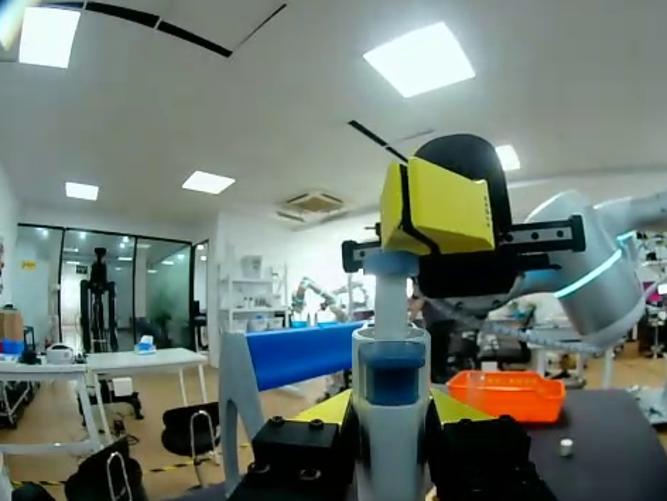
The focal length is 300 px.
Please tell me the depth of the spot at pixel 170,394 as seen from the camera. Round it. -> Roughly 2.9 m
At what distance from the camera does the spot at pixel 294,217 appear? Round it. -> Roughly 5.2 m
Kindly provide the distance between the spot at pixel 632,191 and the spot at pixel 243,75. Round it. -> Roughly 5.1 m
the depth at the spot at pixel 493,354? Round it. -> Roughly 2.3 m
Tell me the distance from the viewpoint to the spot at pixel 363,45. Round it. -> Roughly 1.6 m
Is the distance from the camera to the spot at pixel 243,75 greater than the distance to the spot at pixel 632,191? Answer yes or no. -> No
